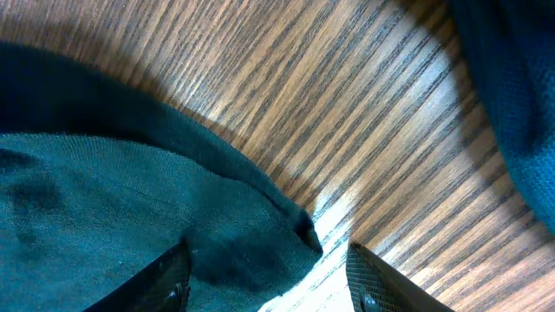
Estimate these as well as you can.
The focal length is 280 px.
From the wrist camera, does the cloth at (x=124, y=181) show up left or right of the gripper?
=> left
